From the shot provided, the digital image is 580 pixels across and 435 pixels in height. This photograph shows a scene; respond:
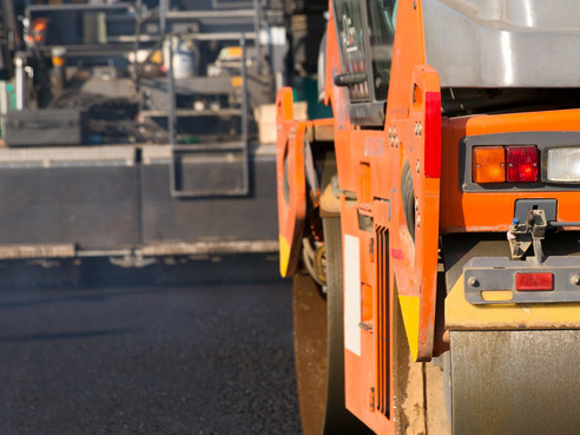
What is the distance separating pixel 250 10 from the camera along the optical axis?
39.8ft

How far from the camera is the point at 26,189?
36.0ft

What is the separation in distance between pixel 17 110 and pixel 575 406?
28.9 ft

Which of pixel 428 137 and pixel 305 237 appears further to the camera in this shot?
pixel 305 237

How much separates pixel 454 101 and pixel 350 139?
3.54ft

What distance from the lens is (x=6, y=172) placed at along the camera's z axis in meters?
11.0

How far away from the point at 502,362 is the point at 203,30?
9.38m

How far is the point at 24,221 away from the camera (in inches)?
434

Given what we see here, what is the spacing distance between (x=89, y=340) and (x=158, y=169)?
7.48 feet

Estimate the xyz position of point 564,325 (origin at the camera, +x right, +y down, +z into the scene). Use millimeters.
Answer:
(625, 247, 3236)

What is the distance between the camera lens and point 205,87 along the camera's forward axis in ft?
37.9

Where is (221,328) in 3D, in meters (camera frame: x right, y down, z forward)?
(-0.44, 0.71, 9.27)

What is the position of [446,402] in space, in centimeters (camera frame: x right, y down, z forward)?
(39, 46, 352)

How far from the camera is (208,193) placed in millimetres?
10805

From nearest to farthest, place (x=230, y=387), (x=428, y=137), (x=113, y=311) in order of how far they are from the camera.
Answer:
1. (x=428, y=137)
2. (x=230, y=387)
3. (x=113, y=311)

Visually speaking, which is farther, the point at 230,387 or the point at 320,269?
the point at 230,387

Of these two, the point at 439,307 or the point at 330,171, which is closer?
the point at 439,307

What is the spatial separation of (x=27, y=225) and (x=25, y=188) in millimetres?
286

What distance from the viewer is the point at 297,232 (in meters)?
5.45

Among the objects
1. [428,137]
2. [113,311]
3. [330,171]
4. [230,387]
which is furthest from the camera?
[113,311]

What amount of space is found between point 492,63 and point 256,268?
8.97 metres

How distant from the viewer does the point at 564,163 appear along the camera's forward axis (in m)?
3.27

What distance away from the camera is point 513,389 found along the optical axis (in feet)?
10.7
